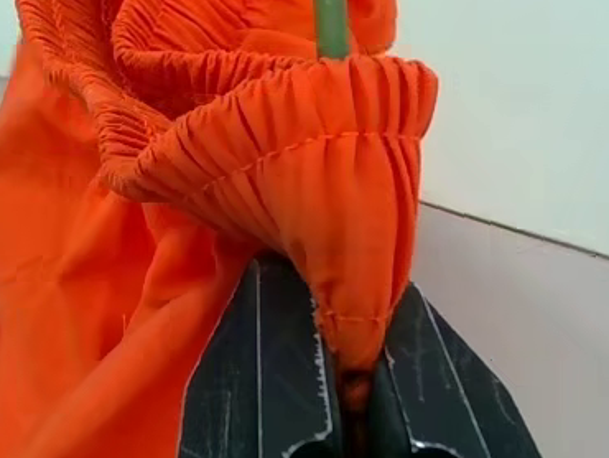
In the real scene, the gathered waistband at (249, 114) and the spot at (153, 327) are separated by 1.7in, point to point.
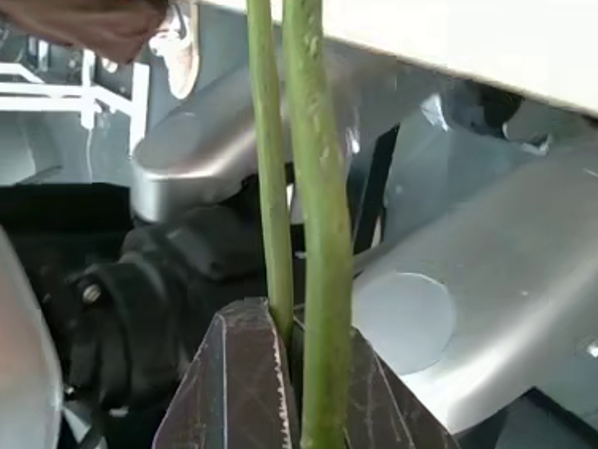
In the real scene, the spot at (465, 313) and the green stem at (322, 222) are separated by 9.4in, point to point.
